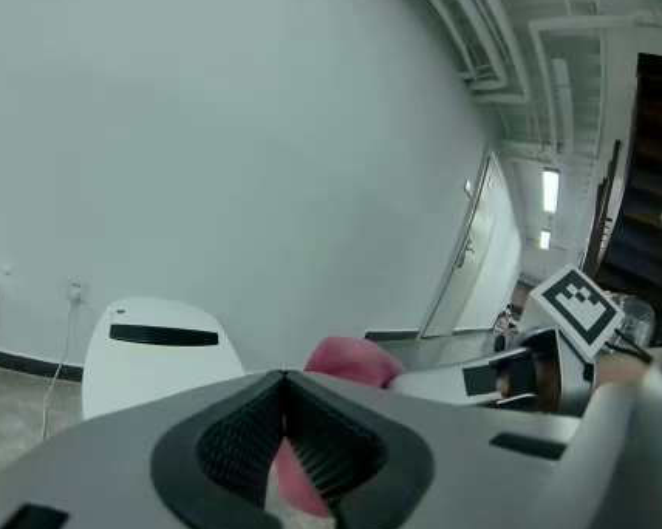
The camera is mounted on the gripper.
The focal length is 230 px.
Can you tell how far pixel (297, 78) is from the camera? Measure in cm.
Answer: 79.1 centimeters
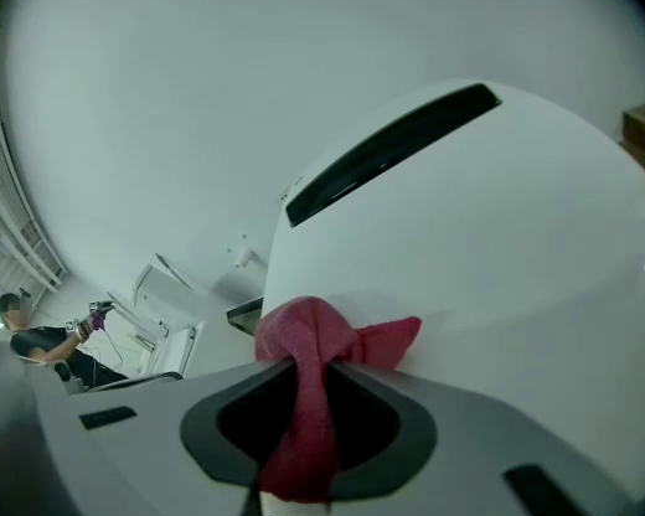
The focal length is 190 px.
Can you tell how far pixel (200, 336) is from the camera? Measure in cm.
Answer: 66.2 centimeters
